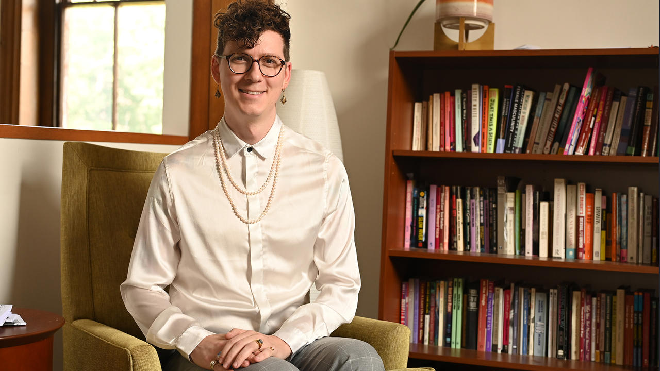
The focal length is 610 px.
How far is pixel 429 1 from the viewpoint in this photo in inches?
98.2

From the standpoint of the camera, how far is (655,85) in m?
2.19

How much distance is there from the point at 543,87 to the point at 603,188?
0.45 meters

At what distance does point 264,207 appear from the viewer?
4.78ft

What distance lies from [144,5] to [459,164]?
2512 millimetres

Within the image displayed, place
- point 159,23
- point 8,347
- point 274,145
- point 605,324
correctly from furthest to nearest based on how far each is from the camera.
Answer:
point 159,23, point 605,324, point 274,145, point 8,347

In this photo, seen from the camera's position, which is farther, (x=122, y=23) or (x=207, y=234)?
(x=122, y=23)

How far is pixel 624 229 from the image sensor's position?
2.11m

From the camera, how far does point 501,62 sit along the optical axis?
224 centimetres

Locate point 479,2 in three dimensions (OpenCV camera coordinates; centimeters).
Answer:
(54, -66, 220)

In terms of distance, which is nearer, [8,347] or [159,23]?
[8,347]

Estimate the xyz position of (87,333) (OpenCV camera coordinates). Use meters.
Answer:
(-0.54, 0.33, 1.37)

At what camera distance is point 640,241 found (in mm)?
2088

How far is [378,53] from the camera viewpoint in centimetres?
259

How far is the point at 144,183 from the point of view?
5.76 feet

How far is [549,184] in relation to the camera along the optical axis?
93.6 inches

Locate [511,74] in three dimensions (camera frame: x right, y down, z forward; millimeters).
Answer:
(710, -433, 2404)

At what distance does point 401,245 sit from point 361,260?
0.37m

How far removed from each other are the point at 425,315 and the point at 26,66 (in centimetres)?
323

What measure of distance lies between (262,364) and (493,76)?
65.1 inches

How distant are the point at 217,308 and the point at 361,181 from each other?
1331 millimetres

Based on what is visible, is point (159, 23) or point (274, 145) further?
point (159, 23)

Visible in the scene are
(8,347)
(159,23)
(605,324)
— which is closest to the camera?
(8,347)
